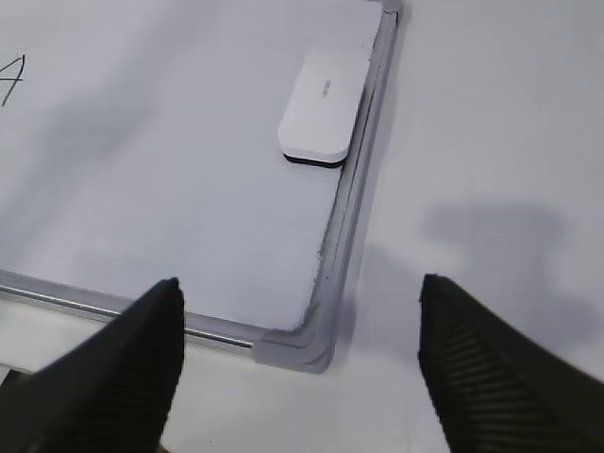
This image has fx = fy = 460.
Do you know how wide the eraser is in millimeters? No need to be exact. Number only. 61
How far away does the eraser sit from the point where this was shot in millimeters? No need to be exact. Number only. 401
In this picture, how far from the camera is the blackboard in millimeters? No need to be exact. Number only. 369
